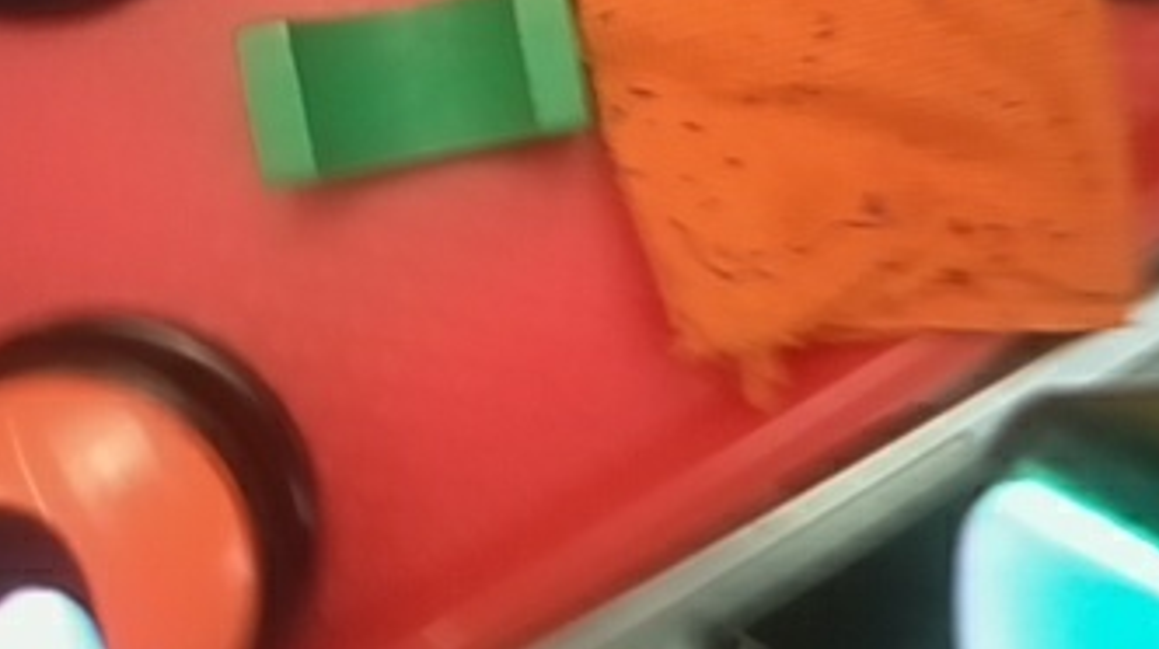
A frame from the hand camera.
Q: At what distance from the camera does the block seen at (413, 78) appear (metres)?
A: Maybe 0.22 metres.
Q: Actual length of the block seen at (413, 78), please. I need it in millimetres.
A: 60 millimetres.
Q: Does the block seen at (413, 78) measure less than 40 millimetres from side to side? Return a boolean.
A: True
